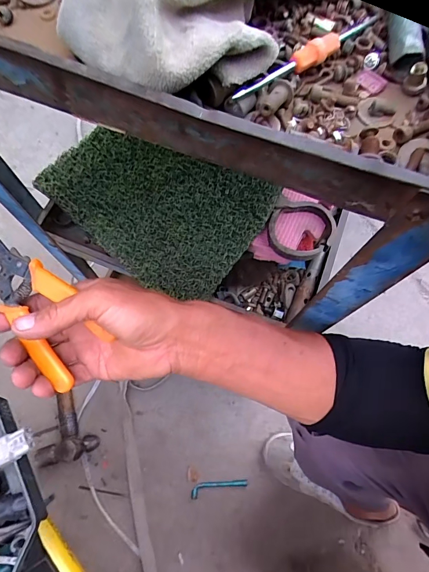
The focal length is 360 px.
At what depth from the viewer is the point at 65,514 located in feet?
2.330

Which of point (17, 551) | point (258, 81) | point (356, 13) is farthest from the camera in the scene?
point (17, 551)

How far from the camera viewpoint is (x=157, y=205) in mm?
478

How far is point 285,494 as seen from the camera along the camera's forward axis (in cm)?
73.0

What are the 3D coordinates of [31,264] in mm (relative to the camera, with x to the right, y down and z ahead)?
(-147, -17, 286)

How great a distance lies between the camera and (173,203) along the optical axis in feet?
1.557

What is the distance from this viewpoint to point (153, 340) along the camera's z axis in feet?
0.895

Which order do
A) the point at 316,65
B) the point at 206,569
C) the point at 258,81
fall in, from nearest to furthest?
1. the point at 258,81
2. the point at 316,65
3. the point at 206,569

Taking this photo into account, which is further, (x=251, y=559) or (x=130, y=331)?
(x=251, y=559)

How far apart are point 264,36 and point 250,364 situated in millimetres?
226

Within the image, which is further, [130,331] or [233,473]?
[233,473]

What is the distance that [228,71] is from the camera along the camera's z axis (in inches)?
7.56

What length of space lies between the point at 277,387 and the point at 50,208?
0.384m

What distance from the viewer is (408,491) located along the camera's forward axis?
404 millimetres

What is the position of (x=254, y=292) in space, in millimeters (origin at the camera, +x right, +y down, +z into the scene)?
(56, 9, 493)

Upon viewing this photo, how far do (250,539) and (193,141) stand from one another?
0.773 m

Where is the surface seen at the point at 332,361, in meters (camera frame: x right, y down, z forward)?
(0.105, 0.067, 0.317)

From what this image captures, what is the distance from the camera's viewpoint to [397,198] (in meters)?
0.175

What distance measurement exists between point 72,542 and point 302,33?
884mm

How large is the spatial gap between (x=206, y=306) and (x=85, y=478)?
0.630m

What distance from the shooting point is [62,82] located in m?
0.188

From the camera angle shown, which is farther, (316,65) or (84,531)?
(84,531)

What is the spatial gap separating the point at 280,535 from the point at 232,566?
10.9 cm
